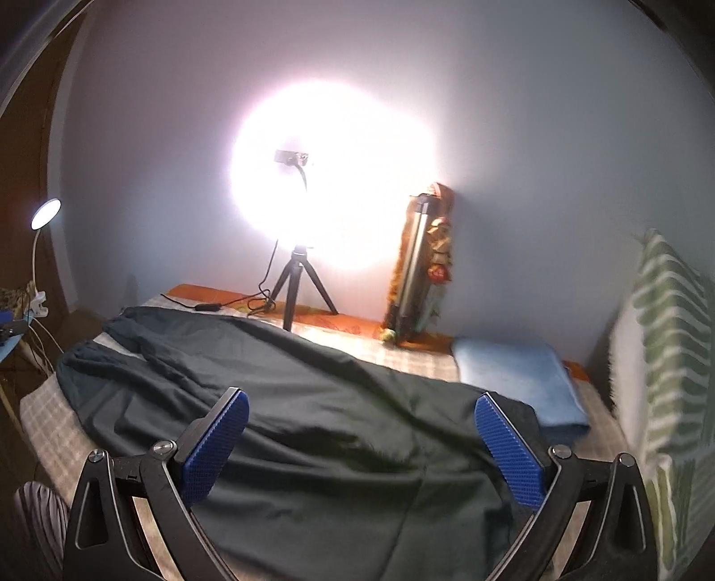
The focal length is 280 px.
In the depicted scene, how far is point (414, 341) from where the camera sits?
559 mm

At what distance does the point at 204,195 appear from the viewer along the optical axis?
0.545 meters

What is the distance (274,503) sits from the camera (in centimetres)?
22.0

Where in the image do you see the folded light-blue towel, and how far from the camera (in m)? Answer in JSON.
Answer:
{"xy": [519, 385], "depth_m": 0.413}

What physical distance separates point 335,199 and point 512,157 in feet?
1.178

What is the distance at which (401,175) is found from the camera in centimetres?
46.7

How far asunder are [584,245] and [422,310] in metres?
0.403

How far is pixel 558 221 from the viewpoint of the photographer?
440 mm

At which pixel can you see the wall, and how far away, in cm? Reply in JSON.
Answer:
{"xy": [491, 261], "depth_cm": 51.1}

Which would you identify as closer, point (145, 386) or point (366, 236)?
point (145, 386)

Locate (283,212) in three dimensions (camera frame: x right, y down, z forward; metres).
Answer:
(-0.138, -0.165, 0.456)

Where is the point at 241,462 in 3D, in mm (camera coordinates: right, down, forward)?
(-134, 176, 252)

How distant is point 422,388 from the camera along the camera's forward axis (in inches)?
15.57

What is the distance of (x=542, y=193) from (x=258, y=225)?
23.68 inches

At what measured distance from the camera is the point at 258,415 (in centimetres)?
31.2

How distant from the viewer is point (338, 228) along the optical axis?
53.5 centimetres

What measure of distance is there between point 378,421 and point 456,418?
10.7cm

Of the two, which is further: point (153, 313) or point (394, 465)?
point (153, 313)

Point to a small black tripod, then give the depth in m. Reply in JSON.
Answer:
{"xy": [292, 287], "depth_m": 0.491}

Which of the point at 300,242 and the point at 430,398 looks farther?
the point at 300,242
